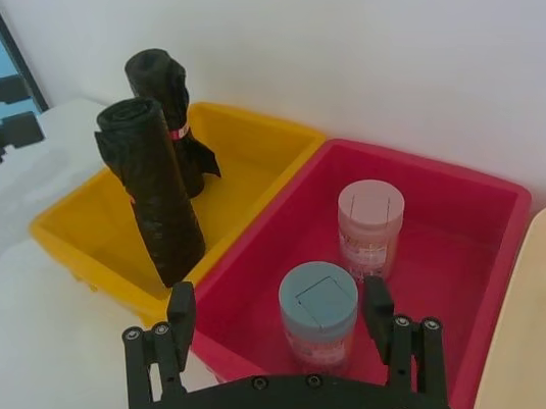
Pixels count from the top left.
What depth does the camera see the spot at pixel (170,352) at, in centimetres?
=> 13.8 centimetres.
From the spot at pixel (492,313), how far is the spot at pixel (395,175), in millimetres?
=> 161 millimetres.
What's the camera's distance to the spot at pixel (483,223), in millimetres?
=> 350 millimetres.
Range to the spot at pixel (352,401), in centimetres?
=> 10.6 centimetres.
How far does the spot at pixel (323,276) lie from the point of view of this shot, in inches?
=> 10.2 inches.
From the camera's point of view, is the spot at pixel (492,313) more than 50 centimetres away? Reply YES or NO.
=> NO.
